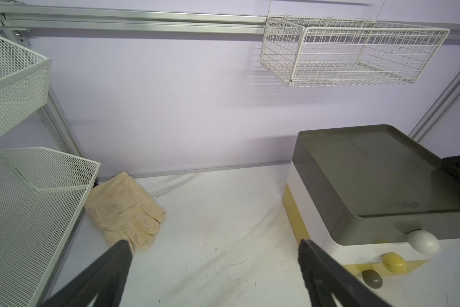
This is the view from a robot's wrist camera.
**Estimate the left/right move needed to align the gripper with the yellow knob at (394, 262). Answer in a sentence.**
The left-right offset of the yellow knob at (394, 262) with respect to the end effector is 0.287 m to the right.

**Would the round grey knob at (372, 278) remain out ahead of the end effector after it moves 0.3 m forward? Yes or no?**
No

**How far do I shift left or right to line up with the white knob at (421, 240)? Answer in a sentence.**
To line the gripper up with the white knob at (421, 240), it needs to move 0.286 m to the right.

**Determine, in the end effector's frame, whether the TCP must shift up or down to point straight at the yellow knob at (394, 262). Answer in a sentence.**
For pointing at the yellow knob at (394, 262), the required vertical shift in the gripper frame is down.

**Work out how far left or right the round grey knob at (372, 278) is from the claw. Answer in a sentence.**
The lateral offset of the round grey knob at (372, 278) from the gripper fingertips is 0.284 m to the right.

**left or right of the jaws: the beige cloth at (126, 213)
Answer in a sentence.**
With the gripper as reference, the beige cloth sits to the left.

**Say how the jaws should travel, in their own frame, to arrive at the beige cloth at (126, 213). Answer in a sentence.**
In the end effector's own frame, reaching the beige cloth at (126, 213) takes a move of 0.234 m to the left, 0.247 m down and 0.269 m forward.

